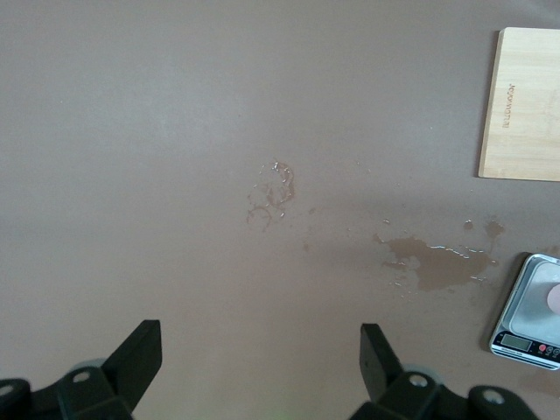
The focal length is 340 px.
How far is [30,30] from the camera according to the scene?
54.7cm

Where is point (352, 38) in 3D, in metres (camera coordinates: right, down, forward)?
(0.114, -0.286, 0.551)

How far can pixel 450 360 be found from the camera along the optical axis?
653 millimetres

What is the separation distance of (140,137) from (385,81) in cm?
42.5

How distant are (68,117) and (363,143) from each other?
1.654 ft

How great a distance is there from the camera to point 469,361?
2.145ft

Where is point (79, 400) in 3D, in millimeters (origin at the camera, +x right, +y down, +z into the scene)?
(-56, 52, 93)

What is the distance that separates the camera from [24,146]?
1.900 feet

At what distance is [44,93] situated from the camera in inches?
22.20

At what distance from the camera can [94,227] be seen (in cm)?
60.5

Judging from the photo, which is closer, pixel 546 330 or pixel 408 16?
pixel 408 16

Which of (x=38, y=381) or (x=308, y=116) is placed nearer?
(x=308, y=116)

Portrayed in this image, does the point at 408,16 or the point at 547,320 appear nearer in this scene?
the point at 408,16

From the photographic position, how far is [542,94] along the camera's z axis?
0.555 metres

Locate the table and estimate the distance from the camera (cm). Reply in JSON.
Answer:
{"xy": [260, 350], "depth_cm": 64.8}

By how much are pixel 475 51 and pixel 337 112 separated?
0.247 meters

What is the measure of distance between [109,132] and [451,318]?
703mm

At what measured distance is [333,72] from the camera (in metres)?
0.561
